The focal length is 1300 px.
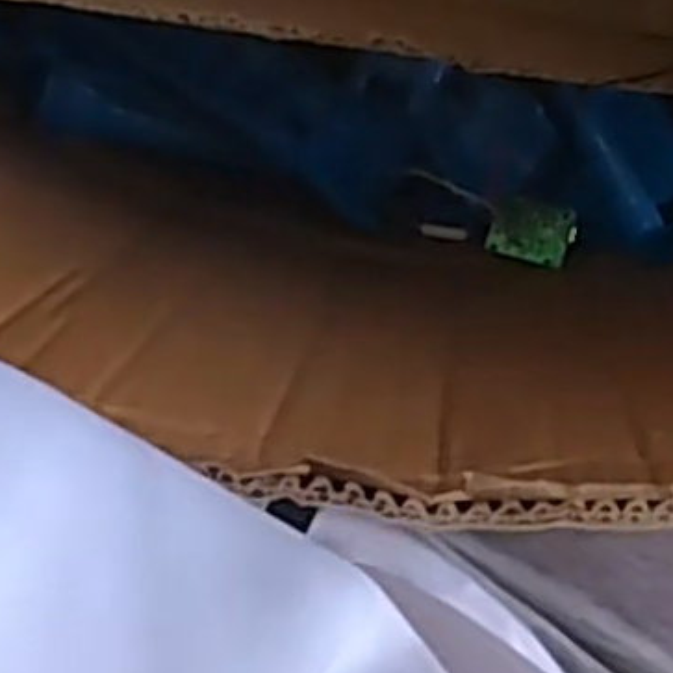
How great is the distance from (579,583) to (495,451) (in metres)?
0.168

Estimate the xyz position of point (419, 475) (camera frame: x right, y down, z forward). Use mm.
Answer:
(22, 35, 336)

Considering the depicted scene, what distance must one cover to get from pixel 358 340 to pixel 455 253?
0.435ft

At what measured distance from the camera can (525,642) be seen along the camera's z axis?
0.462 m

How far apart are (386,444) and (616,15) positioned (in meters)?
0.239

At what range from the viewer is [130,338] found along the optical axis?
0.395 m

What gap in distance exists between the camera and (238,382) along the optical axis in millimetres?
379

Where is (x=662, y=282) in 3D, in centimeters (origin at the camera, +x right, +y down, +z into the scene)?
(12.7, -2.1, 49.7)

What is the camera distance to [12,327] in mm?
379

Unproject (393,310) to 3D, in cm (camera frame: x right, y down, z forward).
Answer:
(2.0, -0.9, 45.8)

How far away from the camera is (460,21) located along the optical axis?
20.11 inches

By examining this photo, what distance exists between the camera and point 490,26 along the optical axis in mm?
510

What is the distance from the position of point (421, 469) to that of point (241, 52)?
251 millimetres

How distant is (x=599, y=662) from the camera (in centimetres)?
48.2

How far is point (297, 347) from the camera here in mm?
411

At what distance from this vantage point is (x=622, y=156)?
516mm
